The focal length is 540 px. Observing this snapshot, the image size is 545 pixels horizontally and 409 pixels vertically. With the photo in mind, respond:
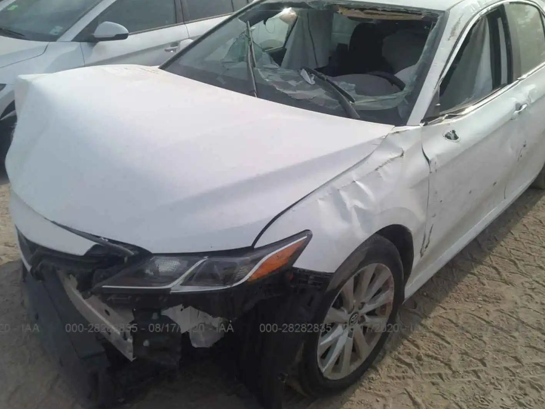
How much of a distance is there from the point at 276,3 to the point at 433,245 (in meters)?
1.89

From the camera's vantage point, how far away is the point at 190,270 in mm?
1881

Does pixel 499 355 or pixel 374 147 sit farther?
pixel 499 355

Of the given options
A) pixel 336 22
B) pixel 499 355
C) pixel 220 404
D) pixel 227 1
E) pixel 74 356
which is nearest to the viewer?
pixel 74 356

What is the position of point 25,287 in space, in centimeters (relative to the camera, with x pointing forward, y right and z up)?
(246, -114, -38)

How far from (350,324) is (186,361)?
740mm

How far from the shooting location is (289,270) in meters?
1.98

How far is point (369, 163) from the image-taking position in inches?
90.9

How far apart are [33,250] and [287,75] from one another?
166cm

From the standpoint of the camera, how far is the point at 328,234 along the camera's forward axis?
81.8 inches

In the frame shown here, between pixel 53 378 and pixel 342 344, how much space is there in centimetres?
137

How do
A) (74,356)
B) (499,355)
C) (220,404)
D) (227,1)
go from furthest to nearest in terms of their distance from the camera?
(227,1) > (499,355) > (220,404) > (74,356)

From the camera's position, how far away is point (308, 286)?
80.7 inches

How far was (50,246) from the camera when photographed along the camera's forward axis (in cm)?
205

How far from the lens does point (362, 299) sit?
7.95ft

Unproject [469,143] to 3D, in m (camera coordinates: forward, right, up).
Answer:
(2.86, 1.03, 0.32)

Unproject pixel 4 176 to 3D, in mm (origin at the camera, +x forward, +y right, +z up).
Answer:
(4666, -2360, 247)

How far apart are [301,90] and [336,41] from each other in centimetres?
92

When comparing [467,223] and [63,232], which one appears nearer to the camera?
[63,232]

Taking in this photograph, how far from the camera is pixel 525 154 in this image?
3662mm

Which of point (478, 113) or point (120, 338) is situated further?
point (478, 113)

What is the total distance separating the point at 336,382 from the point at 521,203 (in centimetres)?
290

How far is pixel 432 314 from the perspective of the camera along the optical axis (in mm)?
3200
